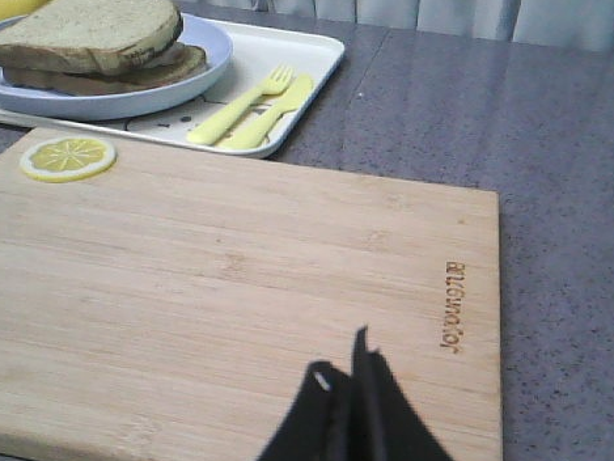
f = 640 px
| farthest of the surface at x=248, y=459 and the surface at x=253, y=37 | the surface at x=253, y=37 |
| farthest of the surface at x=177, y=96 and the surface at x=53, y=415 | the surface at x=177, y=96 |
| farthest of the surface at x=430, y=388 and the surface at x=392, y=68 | the surface at x=392, y=68 |
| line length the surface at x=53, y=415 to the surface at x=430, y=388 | 0.16 meters |
